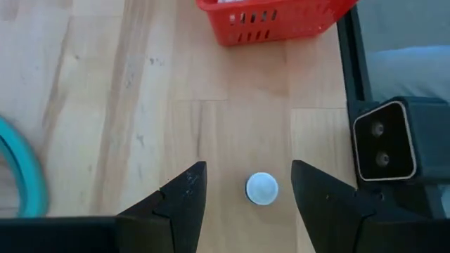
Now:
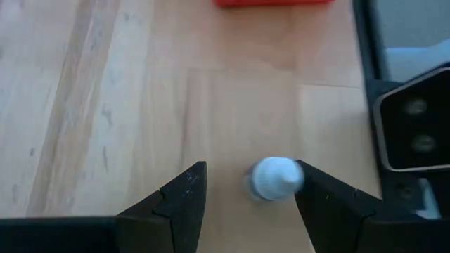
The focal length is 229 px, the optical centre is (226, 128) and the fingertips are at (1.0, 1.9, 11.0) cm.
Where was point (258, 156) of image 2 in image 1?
[256, 167]
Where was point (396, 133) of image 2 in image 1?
[366, 149]
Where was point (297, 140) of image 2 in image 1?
[288, 153]
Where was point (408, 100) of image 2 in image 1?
[372, 123]
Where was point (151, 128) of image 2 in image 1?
[173, 148]
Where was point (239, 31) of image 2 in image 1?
[240, 66]
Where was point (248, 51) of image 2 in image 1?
[248, 83]
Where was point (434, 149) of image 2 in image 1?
[388, 164]
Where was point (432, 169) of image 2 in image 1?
[388, 180]
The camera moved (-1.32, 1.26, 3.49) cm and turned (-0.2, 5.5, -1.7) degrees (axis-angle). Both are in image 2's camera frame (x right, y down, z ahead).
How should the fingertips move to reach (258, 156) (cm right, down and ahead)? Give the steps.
Same point in image 1: (256, 167)
Lens distortion: small
Without the rotation = (256, 167) rotated by (0.2, -5.5, 1.7) degrees = (233, 166)
Parallax in x = 233 - 258 = -25 px
Pixels from centre = 233 - 226 = 7 px
Depth = (focal length * move right - pixels from centre * move ahead) / parallax = (229 * (-1.32) - 7 * 3.49) / (-25) = (-302.28 - 24.43) / (-25) = -326.71 / (-25) = 13.1 cm
Right of the camera = (x - centre x) * depth / focal length = (258 - 226) * 13.1 / 229 = 1.8 cm
Down from the camera = (y - centre y) * depth / focal length = (156 - 128) * 13.1 / 229 = 1.6 cm
Offset = (right, down, depth) - fingertips = (1.8, 1.6, 13.1) - (1.0, 1.9, 11.0) = (0.8, -0.3, 2.1) cm
Would the fingertips close on that exact spot? no
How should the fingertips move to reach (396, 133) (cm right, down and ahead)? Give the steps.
Same point in image 1: (366, 149)
Lens distortion: small
Without the rotation = (366, 149) rotated by (0.2, -5.5, 1.7) degrees = (337, 151)
Parallax in x = 337 - 396 = -59 px
Pixels from centre = 337 - 226 = 111 px
Depth = (focal length * move right - pixels from centre * move ahead) / parallax = (229 * (-1.32) - 111 * 3.49) / (-59) = (-302.28 - 387.39) / (-59) = -689.67 / (-59) = 11.7 cm
Right of the camera = (x - centre x) * depth / focal length = (396 - 226) * 11.7 / 229 = 8.7 cm
Down from the camera = (y - centre y) * depth / focal length = (133 - 128) * 11.7 / 229 = 0.3 cm
Offset = (right, down, depth) - fingertips = (8.7, 0.3, 11.7) - (1.0, 1.9, 11.0) = (7.7, -1.6, 0.7) cm
Would the fingertips close on that exact spot? no
